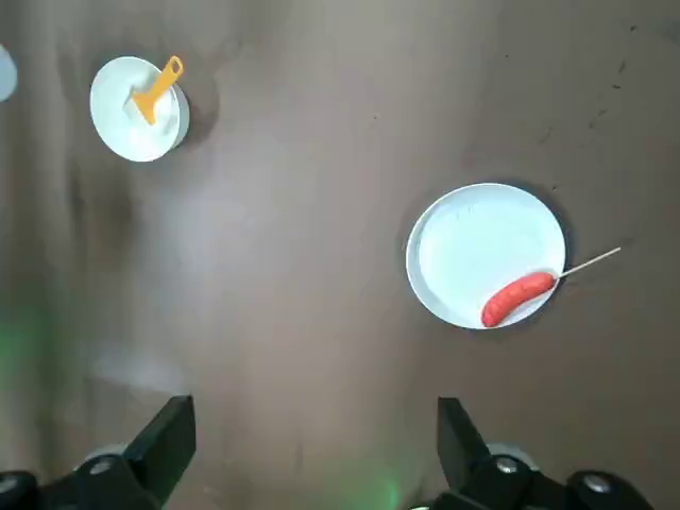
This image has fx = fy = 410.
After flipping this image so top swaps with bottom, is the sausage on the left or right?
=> right
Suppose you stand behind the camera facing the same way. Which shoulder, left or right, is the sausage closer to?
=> right
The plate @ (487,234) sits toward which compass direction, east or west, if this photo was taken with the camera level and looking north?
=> east
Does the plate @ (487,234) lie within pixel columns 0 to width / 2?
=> no
